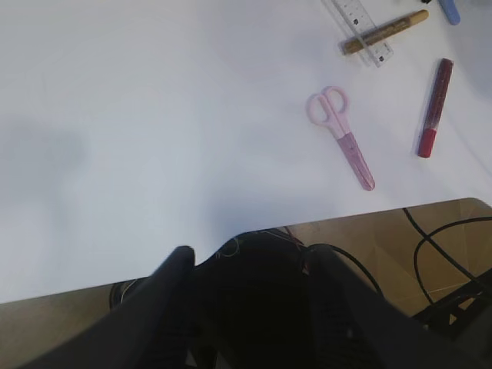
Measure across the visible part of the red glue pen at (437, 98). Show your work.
Physical size ≈ 12.8 cm
Edge pixels: (423, 156), (447, 59)
Apparent size = √((447 - 423)² + (156 - 59)²) = 100 px
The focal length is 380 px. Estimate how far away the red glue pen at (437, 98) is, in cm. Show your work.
Depth = focal length × physical size / apparent size = 380 × 12.8 / 100 = 48.6 cm
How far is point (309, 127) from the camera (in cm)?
40.6
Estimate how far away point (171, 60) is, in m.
0.359
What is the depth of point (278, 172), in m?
0.391
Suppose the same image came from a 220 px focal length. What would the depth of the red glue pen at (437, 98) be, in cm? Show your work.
Depth = focal length × physical size / apparent size = 220 × 12.8 / 100 = 28.2 cm
